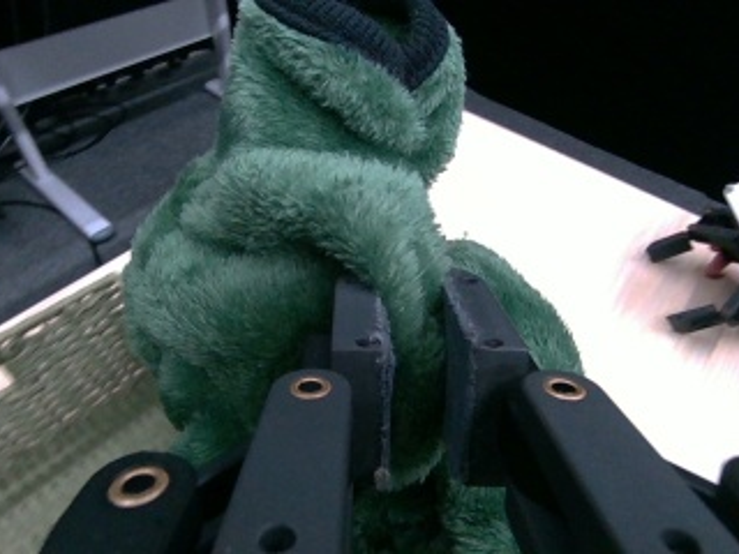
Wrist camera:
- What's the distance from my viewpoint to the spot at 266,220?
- Looks like 0.095m.
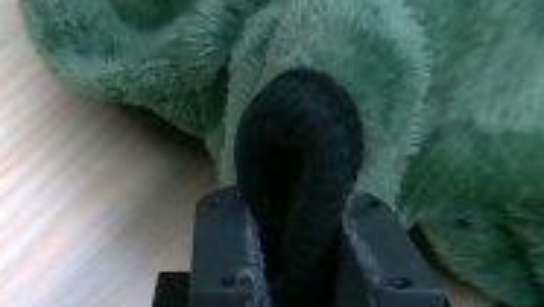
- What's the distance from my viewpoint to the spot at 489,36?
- Looks like 0.150m.
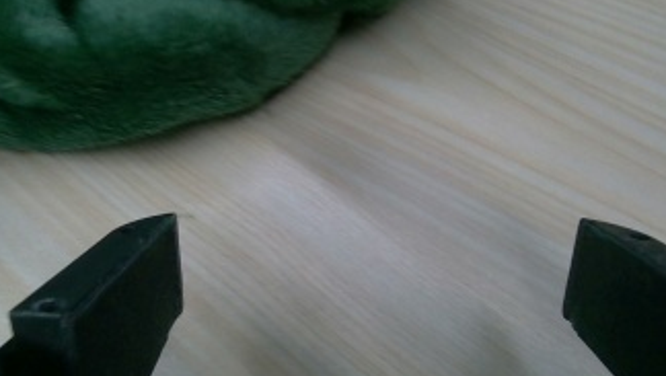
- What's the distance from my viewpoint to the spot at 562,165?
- Looks like 0.144m.
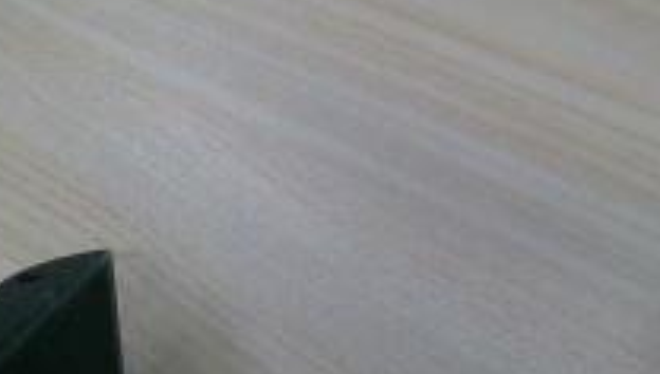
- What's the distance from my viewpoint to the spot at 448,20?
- Looks like 0.135m.
